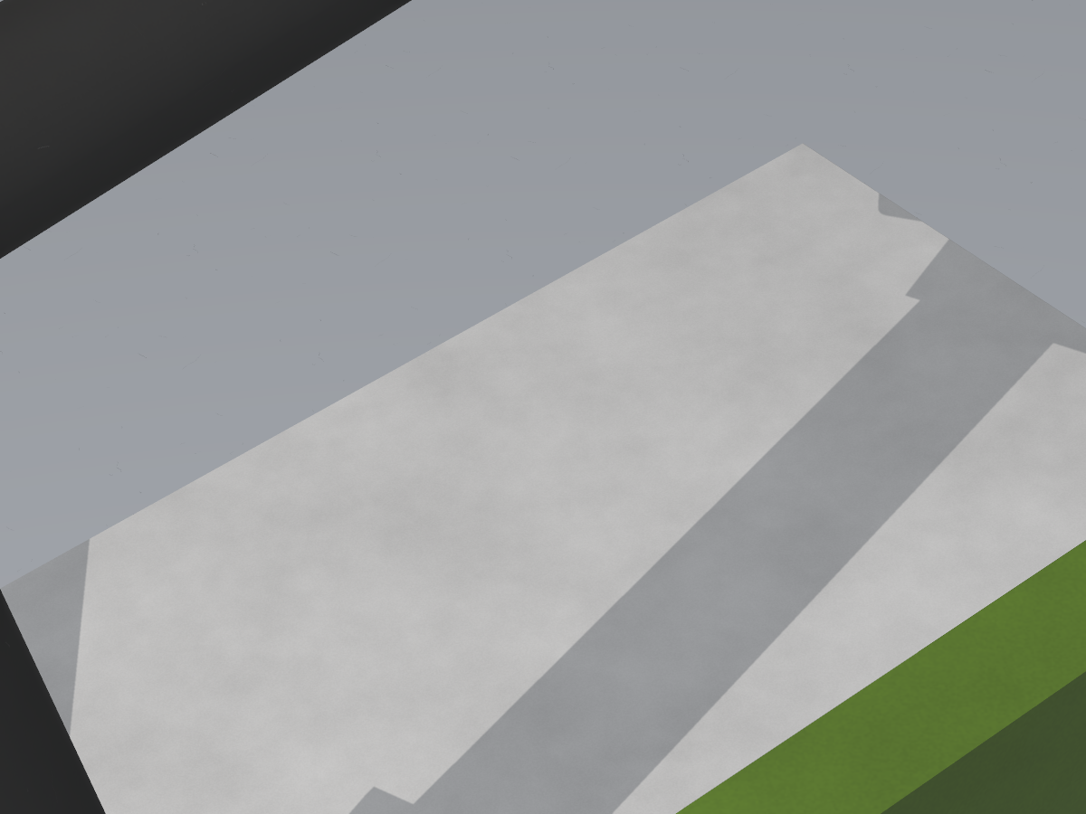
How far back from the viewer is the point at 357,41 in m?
2.999

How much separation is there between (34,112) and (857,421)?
659 mm

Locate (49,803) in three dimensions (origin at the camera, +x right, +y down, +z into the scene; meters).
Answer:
(-0.143, 0.115, 0.814)

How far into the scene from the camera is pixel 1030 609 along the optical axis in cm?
44.2

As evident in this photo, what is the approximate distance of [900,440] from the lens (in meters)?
1.289

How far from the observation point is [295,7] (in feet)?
2.513

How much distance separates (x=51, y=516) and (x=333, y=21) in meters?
1.759

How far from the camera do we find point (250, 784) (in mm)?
1168

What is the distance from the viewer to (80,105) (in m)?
0.715

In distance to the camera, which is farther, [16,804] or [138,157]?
[16,804]

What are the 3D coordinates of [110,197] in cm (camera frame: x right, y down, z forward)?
(-43.4, -21.0, 282.9)

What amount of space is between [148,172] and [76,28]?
2156 mm

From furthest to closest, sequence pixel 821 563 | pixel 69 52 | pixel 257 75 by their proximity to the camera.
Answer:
1. pixel 821 563
2. pixel 257 75
3. pixel 69 52

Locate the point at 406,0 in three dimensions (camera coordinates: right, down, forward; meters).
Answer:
(-0.040, -0.118, 0.817)

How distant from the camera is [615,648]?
47.55 inches

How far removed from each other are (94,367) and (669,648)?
1512mm

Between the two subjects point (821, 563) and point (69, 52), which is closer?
point (69, 52)

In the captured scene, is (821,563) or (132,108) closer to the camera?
(132,108)

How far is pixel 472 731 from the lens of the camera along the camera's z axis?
3.871 ft

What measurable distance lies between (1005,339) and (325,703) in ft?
1.231

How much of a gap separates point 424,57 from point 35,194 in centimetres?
227.8

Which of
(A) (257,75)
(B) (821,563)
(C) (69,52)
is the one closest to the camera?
(C) (69,52)

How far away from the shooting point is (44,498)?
2506 mm
